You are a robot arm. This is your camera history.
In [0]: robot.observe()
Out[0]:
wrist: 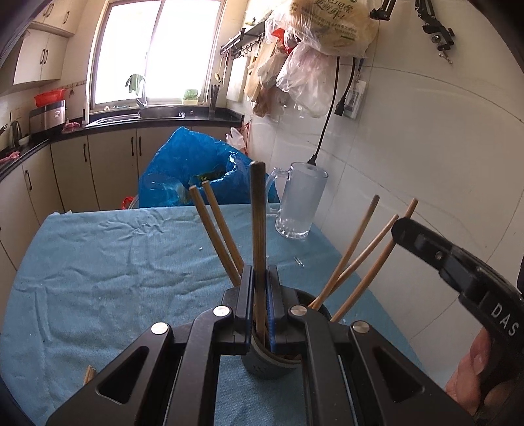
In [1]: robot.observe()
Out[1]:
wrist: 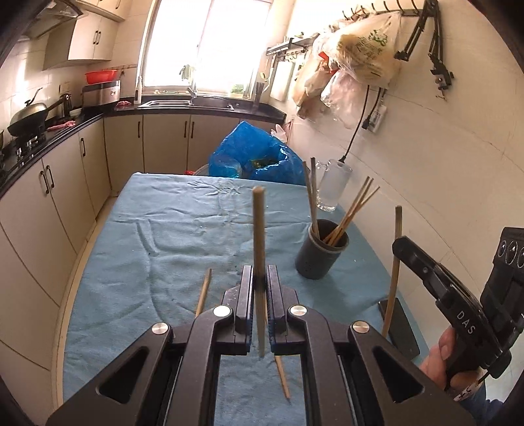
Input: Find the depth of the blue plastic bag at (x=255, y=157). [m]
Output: 0.91 m
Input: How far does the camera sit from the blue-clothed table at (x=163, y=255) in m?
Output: 0.35 m
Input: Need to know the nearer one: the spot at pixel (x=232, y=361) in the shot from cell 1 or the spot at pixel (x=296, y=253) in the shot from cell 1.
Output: The spot at pixel (x=232, y=361) in the shot from cell 1
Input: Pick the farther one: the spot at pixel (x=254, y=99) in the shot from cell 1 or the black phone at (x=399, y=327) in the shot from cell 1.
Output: The spot at pixel (x=254, y=99) in the shot from cell 1
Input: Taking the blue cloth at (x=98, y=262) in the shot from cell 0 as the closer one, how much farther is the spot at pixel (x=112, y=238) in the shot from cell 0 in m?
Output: 0.06 m
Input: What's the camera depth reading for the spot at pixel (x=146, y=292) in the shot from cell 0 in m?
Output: 0.25 m
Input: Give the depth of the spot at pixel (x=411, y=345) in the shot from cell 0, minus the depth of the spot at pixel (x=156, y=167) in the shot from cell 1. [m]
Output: -1.11 m
